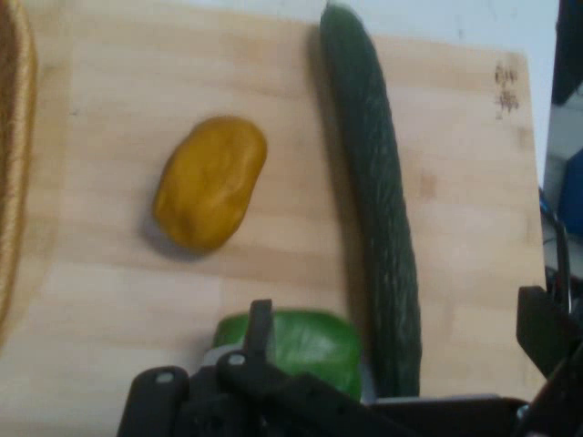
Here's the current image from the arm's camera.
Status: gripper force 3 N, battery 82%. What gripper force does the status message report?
The reported gripper force is 3 N.

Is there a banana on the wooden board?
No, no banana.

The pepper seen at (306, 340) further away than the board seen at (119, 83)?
No.

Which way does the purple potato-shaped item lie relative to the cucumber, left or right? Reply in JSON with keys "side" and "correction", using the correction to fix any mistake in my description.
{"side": "left", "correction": "The item is yellowish-brown, not purple."}

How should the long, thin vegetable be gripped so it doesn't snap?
Gently, around its middle.

